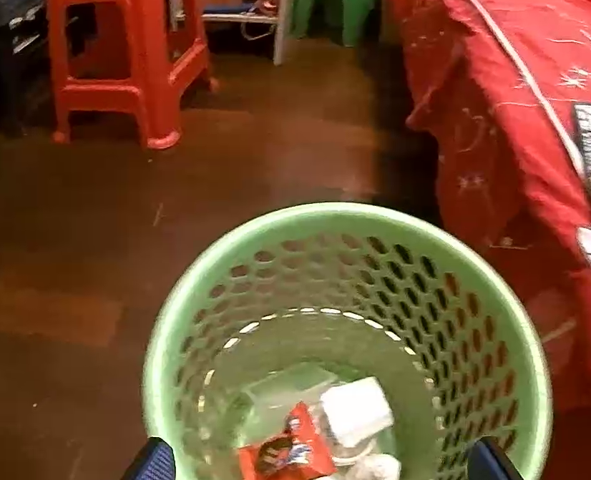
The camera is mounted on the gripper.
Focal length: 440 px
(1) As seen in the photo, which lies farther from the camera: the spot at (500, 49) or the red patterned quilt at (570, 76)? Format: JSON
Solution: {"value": "spot at (500, 49)"}
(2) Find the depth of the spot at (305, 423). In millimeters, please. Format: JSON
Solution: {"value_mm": 391}
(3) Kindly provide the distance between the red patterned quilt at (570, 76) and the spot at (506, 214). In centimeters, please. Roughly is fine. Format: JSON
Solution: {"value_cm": 21}
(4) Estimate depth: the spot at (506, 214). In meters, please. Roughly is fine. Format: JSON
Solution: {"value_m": 0.42}
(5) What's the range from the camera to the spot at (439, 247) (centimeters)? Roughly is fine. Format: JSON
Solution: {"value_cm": 33}
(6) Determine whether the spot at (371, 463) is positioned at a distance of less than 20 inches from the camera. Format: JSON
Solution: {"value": true}
